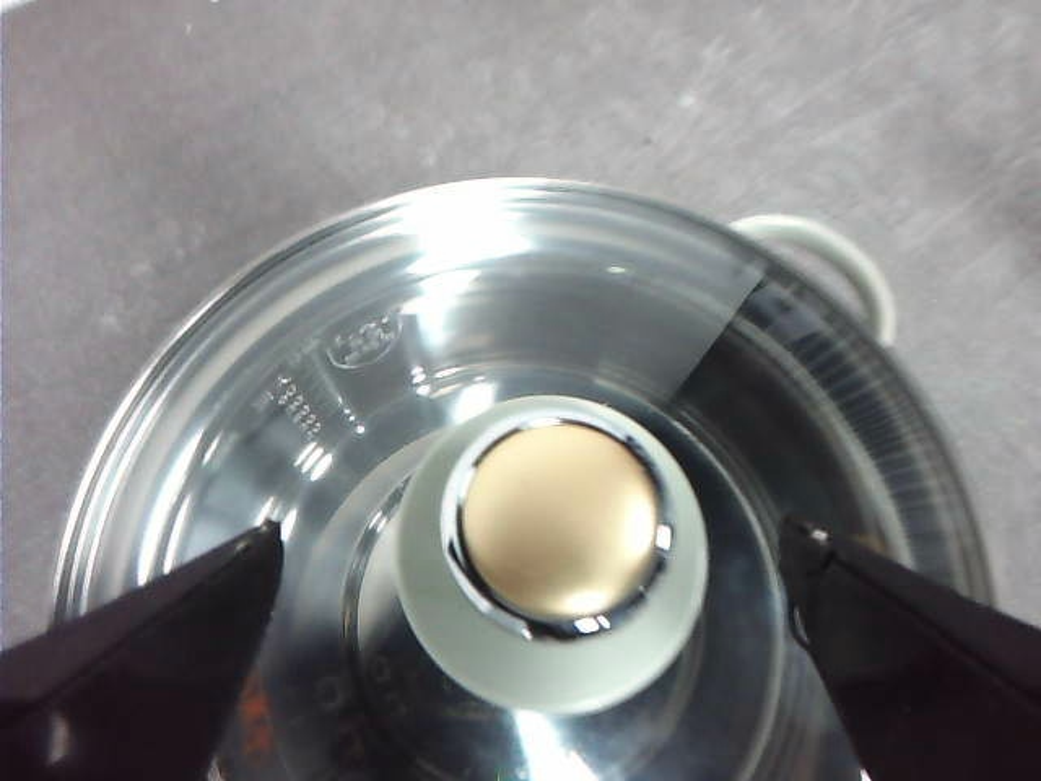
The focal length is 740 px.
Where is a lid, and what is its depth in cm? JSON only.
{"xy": [313, 397], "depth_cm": 24.3}
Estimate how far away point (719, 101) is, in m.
0.436
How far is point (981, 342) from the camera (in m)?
0.382
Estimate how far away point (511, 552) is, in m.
0.145
